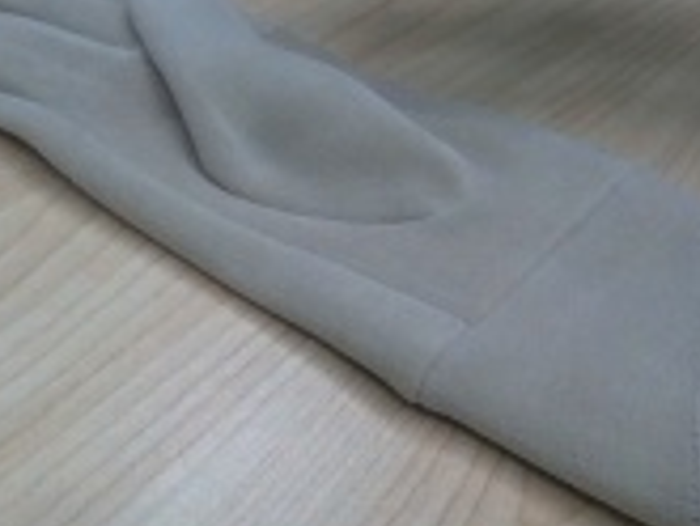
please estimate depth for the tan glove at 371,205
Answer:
Roughly 0.207 meters.
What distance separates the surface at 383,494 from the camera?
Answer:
Roughly 0.151 meters.
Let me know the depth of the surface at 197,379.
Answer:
Roughly 0.168 meters.
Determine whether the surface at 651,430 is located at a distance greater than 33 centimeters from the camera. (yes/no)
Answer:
No.
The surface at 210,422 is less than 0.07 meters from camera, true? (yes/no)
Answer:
No.
